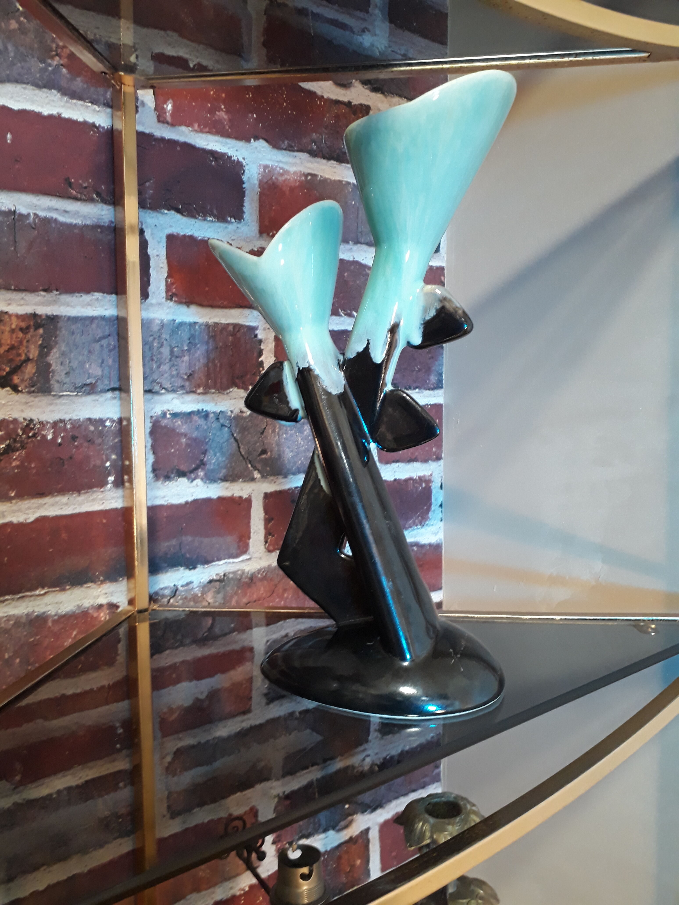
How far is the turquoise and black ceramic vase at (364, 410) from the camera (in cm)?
39.9
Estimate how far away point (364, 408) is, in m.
0.368
